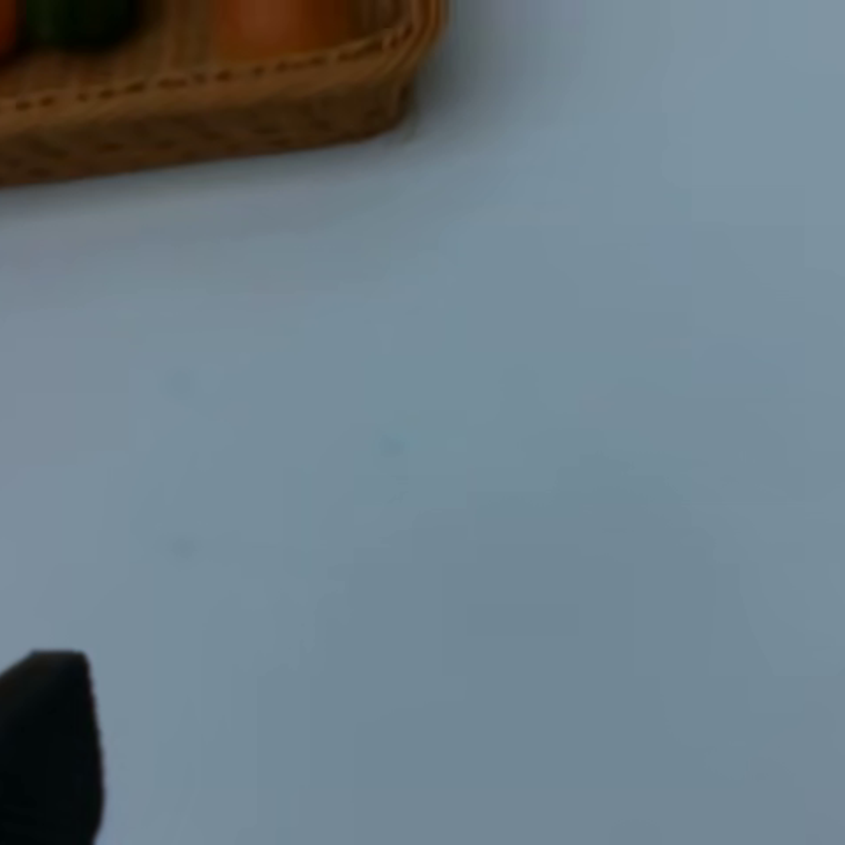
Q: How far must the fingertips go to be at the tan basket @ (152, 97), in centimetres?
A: 38.0 centimetres
